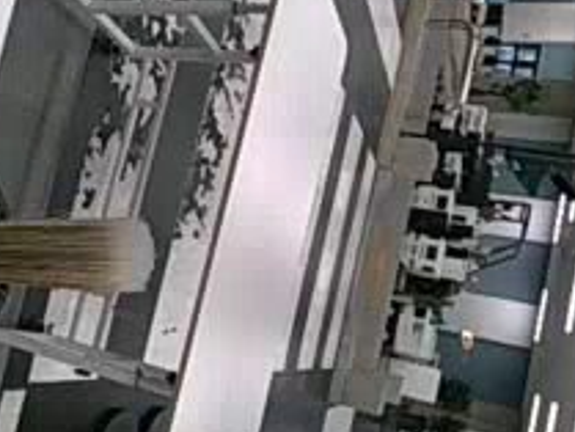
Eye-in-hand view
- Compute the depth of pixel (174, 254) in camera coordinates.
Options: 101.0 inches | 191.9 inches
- 101.0 inches
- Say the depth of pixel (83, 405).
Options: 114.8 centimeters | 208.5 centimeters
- 208.5 centimeters
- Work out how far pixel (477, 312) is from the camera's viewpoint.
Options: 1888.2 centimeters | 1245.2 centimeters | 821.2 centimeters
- 1245.2 centimeters
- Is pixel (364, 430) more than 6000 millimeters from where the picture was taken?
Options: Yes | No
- Yes
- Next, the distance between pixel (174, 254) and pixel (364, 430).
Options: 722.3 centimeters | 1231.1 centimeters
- 722.3 centimeters
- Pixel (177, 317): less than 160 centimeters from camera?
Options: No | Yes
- No
